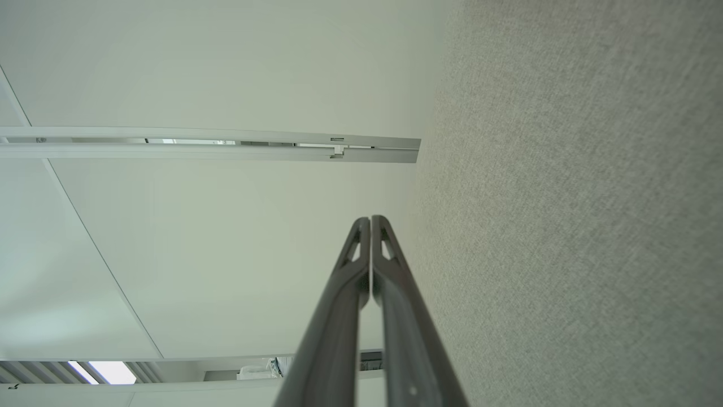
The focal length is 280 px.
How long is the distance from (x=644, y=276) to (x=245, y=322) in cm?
127.9

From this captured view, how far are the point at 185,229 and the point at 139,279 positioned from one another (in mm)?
317

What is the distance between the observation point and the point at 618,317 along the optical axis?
0.126 m

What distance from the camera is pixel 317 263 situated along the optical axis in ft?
3.305

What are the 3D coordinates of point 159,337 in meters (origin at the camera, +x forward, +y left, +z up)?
(1.159, 0.857, -0.569)

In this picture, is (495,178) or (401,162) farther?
(401,162)

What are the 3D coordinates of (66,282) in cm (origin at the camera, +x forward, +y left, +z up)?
(93.6, 103.7, -27.9)

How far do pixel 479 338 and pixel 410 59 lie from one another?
2.029 feet

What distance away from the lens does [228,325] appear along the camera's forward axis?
3.772ft

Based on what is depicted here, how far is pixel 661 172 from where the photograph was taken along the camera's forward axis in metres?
0.109

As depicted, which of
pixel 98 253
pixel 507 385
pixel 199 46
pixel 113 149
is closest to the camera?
pixel 507 385

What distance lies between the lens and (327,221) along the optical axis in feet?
2.977

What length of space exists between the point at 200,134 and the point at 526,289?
2.593 ft

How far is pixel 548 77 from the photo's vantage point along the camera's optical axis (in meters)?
0.166

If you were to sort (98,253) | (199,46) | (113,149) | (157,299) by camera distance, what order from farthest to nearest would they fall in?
(157,299) → (98,253) → (113,149) → (199,46)

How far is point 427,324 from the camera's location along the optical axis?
2.50 inches

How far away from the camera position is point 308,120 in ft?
2.369

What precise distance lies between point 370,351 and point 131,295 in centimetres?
102.1

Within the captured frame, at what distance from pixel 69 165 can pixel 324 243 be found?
2.466ft

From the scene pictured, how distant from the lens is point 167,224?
2.804 ft

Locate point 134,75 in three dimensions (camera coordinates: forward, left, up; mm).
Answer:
(635, 531, 300)

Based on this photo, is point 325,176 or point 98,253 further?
point 98,253

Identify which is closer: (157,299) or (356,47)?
(356,47)
